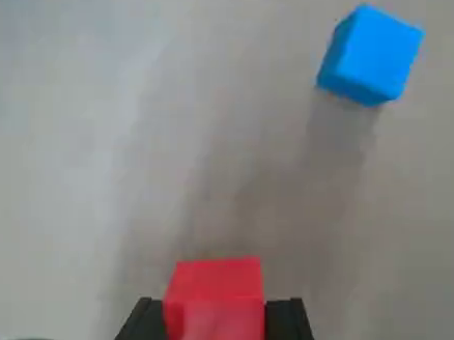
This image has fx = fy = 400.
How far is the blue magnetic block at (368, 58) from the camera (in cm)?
19.6
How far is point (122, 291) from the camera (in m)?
0.220
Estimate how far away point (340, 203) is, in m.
0.232
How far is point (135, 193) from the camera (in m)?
0.217
